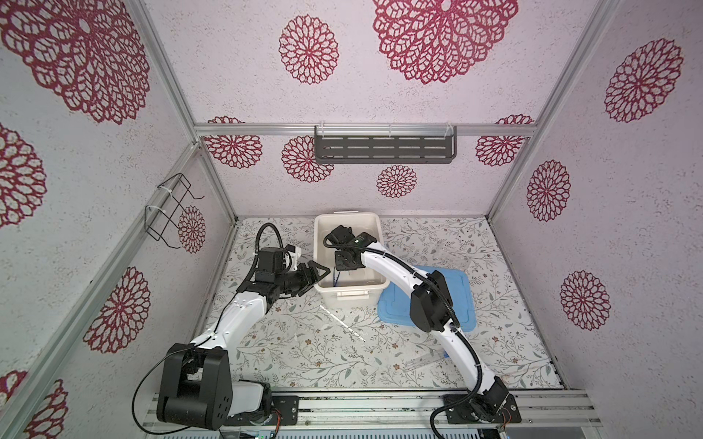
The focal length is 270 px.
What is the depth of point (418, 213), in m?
1.286
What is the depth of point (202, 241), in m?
1.046
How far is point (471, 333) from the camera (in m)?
0.896
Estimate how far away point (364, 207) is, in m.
1.255
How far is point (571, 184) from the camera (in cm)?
84.4
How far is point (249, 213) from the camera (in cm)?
126.1
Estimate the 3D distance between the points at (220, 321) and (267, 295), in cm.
12.4
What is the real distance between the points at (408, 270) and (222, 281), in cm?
74.1
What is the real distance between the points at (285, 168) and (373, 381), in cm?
82.9
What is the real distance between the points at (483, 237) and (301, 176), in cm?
81.2
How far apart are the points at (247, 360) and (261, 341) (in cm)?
6.7
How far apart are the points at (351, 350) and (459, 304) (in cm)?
40.7
